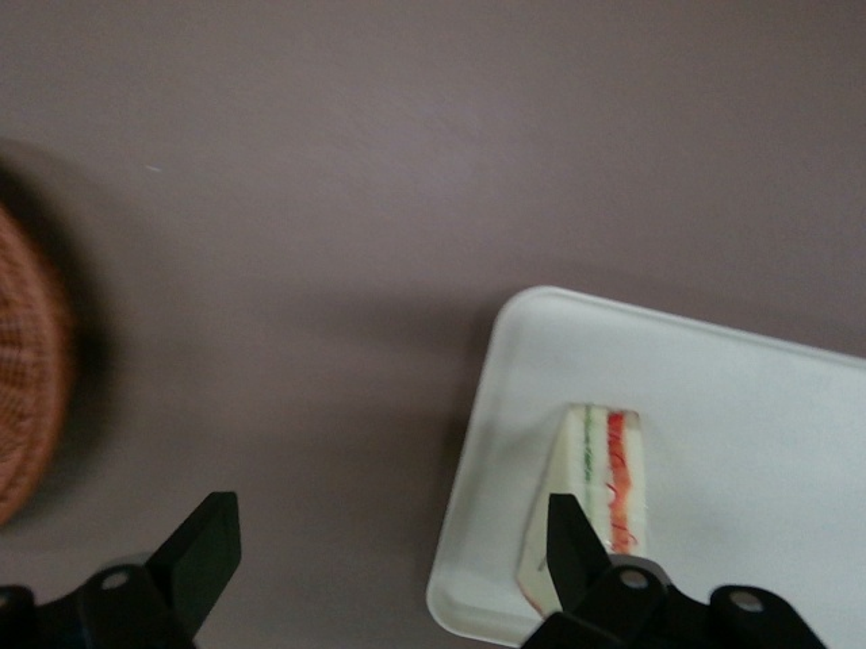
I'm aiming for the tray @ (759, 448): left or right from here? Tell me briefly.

Right!

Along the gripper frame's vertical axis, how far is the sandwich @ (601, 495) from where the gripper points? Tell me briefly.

It's 7.6 centimetres down.

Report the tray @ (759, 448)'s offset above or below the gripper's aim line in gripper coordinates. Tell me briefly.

It's 6.1 centimetres down.

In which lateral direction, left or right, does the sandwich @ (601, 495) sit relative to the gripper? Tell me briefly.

Confirmed: right.

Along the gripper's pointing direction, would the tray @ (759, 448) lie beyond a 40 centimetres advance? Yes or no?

no

